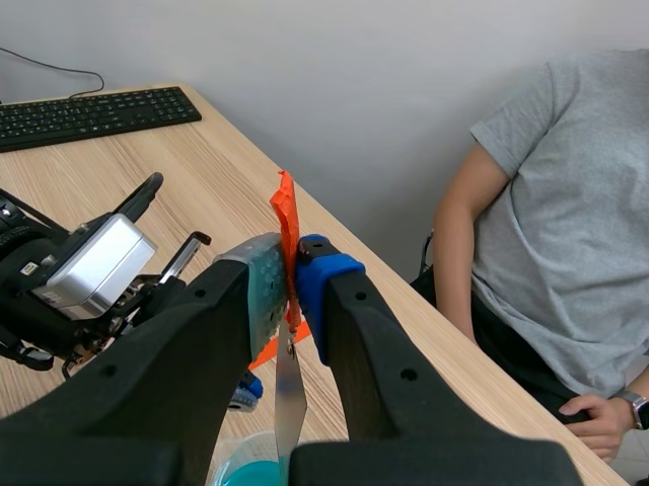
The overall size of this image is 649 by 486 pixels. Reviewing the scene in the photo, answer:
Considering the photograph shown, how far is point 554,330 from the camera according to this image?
2.260 feet

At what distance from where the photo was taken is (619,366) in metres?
0.708

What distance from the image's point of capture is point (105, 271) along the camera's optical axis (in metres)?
0.196

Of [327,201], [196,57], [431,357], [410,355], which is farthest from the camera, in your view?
[327,201]

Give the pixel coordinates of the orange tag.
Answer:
(286, 219)

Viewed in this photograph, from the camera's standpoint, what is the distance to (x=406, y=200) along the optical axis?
3.526ft

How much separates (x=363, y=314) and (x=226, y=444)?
35.8 centimetres

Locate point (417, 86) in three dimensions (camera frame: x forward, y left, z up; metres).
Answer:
(0.863, -0.190, 0.338)

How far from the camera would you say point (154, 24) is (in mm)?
792

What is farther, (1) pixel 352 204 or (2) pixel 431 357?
(1) pixel 352 204

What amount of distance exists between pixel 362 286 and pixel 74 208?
1.947ft

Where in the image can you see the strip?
[288, 404]

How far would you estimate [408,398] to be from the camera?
2.43 inches

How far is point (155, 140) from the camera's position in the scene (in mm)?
704

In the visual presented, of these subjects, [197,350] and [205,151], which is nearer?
[197,350]

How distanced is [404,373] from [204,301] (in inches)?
1.73

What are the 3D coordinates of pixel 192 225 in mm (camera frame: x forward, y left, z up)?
(578, 201, 23)

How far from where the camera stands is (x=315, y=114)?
3.003 feet

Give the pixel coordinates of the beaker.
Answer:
(249, 472)

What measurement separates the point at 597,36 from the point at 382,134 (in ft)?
1.526
